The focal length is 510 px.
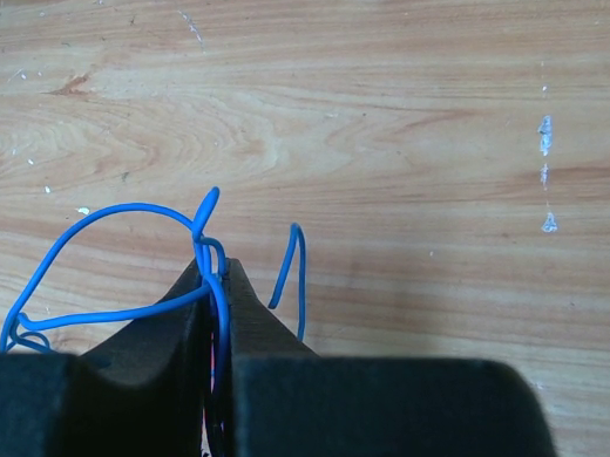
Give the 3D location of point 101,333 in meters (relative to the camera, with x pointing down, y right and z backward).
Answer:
(0.045, -0.087, -0.206)

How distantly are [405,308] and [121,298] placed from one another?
11.5cm

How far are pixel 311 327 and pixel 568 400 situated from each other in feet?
0.27

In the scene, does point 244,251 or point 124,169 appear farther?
point 124,169

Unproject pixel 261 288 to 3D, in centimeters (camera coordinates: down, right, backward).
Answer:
(2.3, -1.8, -19.6)

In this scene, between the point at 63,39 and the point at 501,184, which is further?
the point at 63,39

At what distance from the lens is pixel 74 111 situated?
240 mm

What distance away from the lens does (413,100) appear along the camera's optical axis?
20.2 cm

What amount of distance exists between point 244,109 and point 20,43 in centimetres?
15.1

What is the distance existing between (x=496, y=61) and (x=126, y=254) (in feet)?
0.55

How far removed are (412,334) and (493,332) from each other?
2.5cm

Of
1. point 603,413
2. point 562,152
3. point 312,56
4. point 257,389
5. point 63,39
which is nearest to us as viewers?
point 257,389

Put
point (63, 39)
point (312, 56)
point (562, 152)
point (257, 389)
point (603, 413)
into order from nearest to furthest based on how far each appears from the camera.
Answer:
1. point (257, 389)
2. point (603, 413)
3. point (562, 152)
4. point (312, 56)
5. point (63, 39)

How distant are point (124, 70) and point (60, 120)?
0.138 ft

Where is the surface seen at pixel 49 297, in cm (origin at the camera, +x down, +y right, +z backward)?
(3.1, -11.5, -21.5)

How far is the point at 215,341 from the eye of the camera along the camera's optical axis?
10.1 centimetres

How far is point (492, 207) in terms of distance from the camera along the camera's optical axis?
0.19m

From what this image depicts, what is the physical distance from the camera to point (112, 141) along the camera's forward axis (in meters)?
0.23

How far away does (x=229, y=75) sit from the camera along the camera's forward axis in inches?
8.84

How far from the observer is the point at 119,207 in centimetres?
20.9

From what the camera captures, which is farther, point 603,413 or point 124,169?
point 124,169

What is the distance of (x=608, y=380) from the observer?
0.17 metres

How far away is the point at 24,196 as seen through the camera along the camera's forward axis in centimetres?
23.3
